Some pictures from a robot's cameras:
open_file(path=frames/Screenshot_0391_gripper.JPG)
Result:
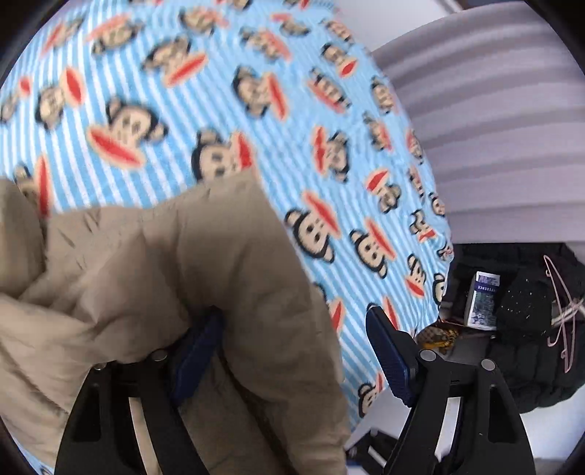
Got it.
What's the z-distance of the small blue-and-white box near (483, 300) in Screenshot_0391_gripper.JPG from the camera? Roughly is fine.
0.62 m.
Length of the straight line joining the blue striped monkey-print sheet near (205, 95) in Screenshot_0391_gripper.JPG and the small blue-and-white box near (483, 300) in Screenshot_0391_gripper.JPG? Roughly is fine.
0.99 m or so.
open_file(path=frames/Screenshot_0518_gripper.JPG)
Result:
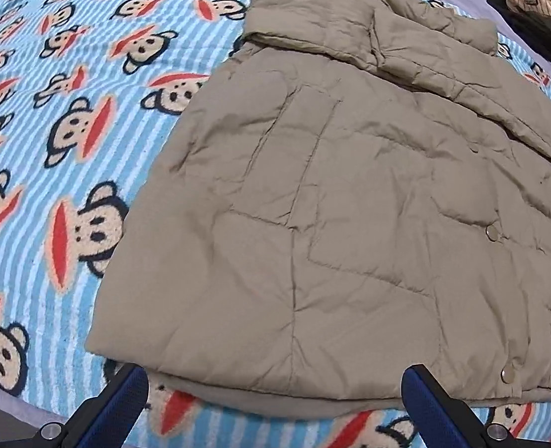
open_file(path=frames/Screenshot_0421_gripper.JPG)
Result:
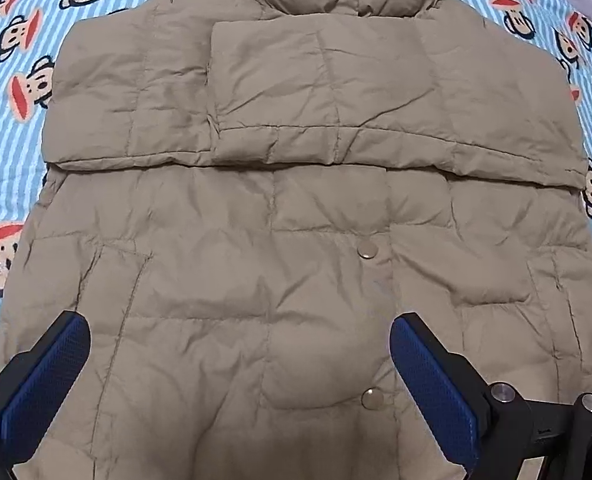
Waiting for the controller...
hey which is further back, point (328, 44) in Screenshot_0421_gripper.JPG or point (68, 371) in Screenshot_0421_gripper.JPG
point (328, 44) in Screenshot_0421_gripper.JPG
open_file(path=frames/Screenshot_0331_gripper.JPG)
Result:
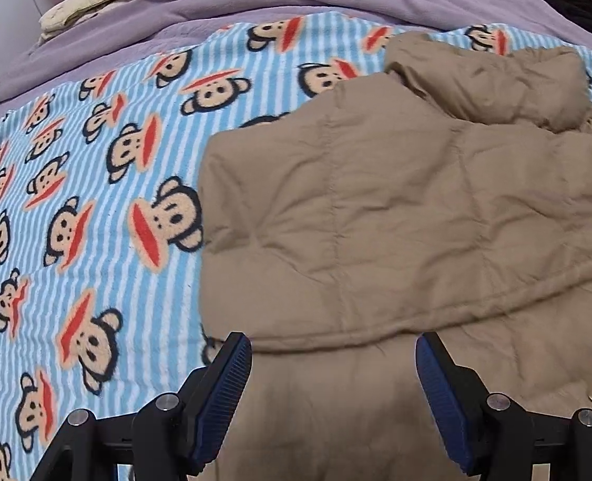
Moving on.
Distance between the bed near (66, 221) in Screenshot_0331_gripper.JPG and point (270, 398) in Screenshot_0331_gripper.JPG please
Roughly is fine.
That's roughly 0.27 m.
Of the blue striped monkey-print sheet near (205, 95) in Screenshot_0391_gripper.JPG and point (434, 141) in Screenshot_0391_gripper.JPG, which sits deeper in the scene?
I'd go with point (434, 141) in Screenshot_0391_gripper.JPG.
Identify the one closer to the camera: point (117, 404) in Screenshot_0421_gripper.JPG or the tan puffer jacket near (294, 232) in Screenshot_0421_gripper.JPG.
Point (117, 404) in Screenshot_0421_gripper.JPG is in front.
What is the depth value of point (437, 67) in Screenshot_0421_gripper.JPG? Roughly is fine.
Estimated at 0.28 m.
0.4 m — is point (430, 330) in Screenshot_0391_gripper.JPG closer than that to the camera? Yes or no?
No
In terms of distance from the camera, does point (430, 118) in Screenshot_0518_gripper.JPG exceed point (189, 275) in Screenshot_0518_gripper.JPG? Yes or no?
Yes
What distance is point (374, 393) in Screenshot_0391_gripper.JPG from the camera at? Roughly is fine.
0.28 m or so.
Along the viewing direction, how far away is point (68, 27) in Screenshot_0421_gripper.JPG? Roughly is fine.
Estimated at 0.30 m.
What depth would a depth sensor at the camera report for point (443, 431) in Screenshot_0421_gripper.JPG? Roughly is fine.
I'd say 0.08 m.
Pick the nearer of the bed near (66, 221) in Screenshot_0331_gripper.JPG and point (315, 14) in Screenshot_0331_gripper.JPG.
The bed near (66, 221) in Screenshot_0331_gripper.JPG is nearer the lens.
